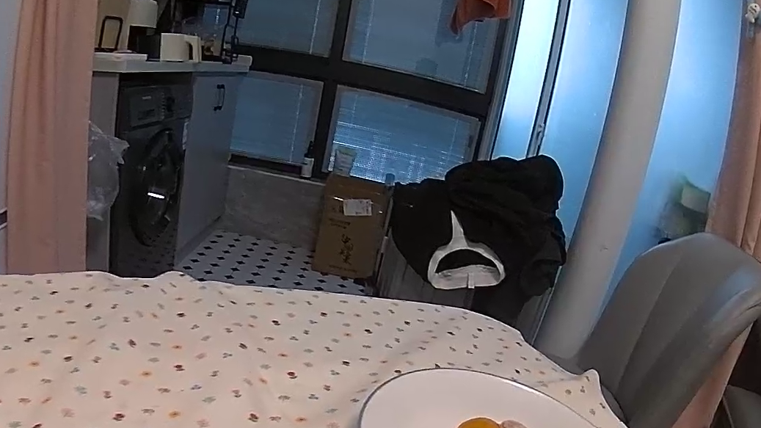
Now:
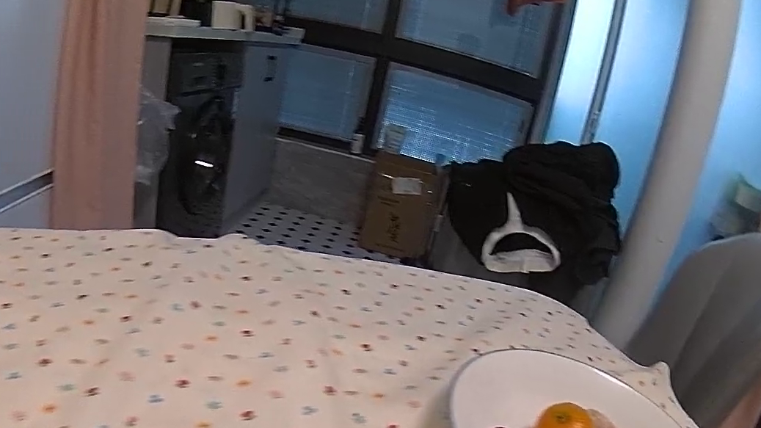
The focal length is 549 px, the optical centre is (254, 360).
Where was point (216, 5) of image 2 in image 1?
[163, 37]
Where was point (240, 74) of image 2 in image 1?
[189, 105]
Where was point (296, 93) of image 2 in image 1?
[246, 120]
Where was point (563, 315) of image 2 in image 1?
[494, 330]
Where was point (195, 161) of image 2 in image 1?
[147, 193]
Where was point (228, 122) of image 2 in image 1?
[178, 153]
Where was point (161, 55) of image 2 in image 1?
[110, 90]
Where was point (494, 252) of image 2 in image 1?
[440, 270]
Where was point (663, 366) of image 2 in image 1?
[593, 373]
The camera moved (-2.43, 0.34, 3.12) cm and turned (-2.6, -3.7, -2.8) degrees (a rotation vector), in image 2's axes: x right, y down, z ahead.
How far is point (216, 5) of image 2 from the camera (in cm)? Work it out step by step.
In image 1: (163, 37)
Lens distortion: too large to triangulate
Depth by eye ~ 163.5 cm
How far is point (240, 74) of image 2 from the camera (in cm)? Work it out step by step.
In image 1: (189, 105)
Lens distortion: too large to triangulate
Depth by eye ~ 188.6 cm
